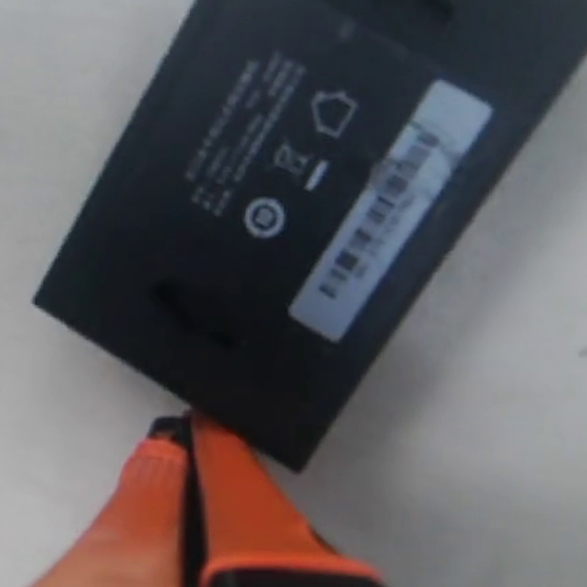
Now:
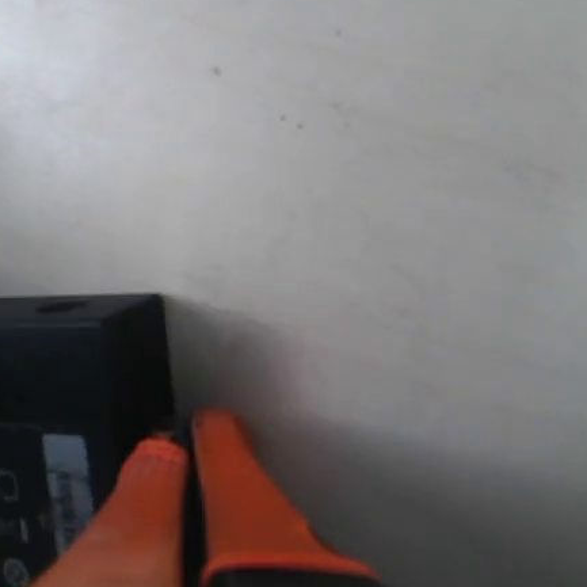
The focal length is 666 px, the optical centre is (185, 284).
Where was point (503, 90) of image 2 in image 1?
out of view
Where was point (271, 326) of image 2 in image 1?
out of view
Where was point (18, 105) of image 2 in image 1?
out of view
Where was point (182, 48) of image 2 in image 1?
out of view
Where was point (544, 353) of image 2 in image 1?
out of view
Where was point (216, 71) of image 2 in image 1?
out of view
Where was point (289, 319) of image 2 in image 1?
out of view
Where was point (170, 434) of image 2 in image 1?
on the gripper
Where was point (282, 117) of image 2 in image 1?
out of view
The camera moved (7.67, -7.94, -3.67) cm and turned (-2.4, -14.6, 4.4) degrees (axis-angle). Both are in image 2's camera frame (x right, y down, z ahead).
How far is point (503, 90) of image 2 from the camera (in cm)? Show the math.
Same point in image 1: out of view, so can't triangulate
Depth by eye ≈ 9.8 cm
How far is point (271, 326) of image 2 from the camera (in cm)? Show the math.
Same point in image 1: out of view, so can't triangulate
Depth by eye ≈ 11.9 cm
